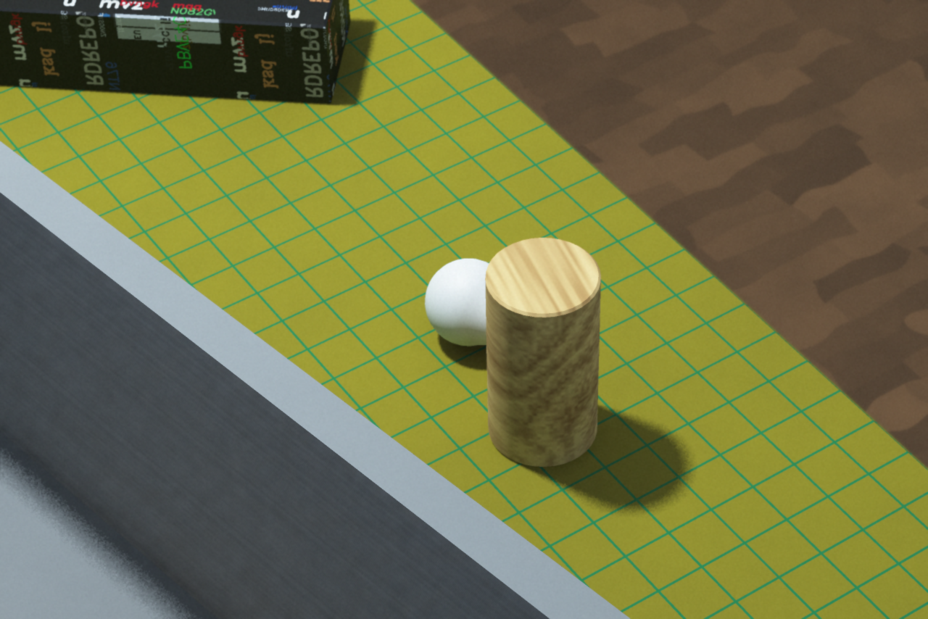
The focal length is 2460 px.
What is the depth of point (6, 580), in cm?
71.8
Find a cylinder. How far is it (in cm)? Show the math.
Location: (542, 351)
Opposite edges: (543, 238), (543, 466)
Apparent size = 466 − 238 = 228 px
Real size ≈ 7.2 cm
Distance = focal length × real size ÷ apparent size = 2460 × 7.2 ÷ 228 = 77.7 cm
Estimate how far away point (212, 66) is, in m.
0.871
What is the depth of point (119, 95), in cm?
88.3
